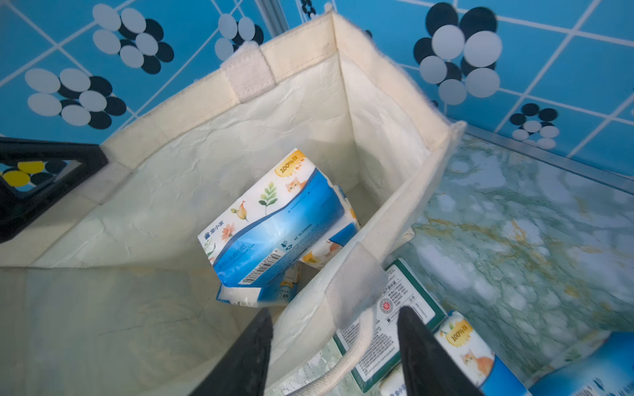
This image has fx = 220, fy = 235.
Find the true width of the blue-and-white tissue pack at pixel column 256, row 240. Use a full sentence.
To fit around the blue-and-white tissue pack at pixel column 256, row 240, the fingers should spread 0.086 m.
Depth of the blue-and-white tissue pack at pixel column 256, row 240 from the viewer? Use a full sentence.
In this image, the depth of the blue-and-white tissue pack at pixel column 256, row 240 is roughly 0.208 m.
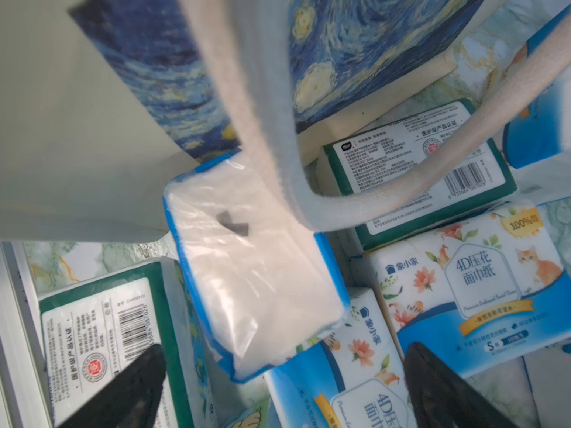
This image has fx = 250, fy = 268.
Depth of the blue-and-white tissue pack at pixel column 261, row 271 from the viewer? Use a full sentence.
In this image, the depth of the blue-and-white tissue pack at pixel column 261, row 271 is roughly 0.119 m.
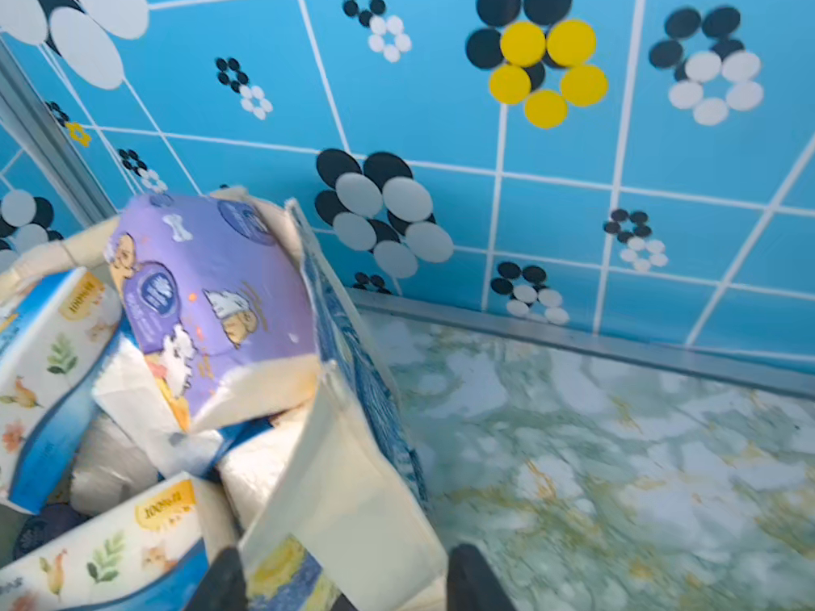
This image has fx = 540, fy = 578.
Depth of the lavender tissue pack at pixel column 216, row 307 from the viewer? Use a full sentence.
In this image, the depth of the lavender tissue pack at pixel column 216, row 307 is roughly 0.297 m.
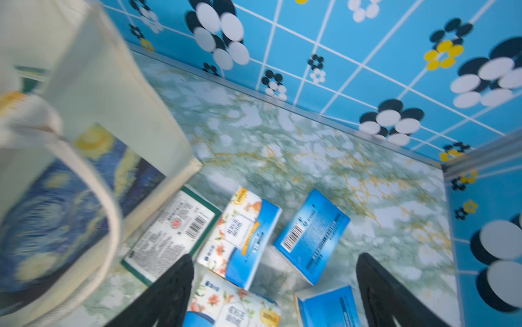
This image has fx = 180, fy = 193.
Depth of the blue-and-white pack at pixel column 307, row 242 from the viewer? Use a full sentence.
In this image, the depth of the blue-and-white pack at pixel column 307, row 242 is roughly 0.327 m.
